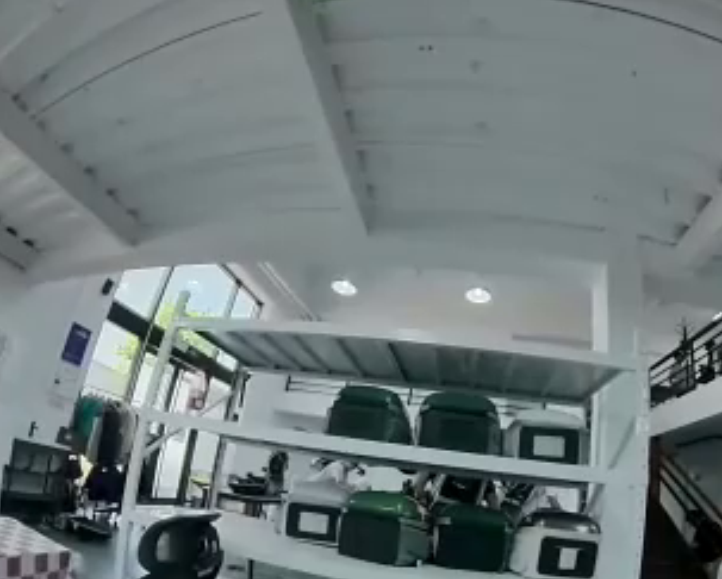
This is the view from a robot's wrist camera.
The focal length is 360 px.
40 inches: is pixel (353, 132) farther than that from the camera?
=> Yes.
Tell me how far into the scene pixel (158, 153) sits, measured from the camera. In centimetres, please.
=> 224.5 centimetres, roughly.
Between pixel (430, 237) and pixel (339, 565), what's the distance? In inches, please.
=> Somewhere around 68.9 inches.
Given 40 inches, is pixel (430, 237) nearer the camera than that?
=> No.
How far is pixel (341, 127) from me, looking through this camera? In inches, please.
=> 69.0 inches from the camera.
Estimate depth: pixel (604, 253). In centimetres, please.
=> It's about 179.5 centimetres away.
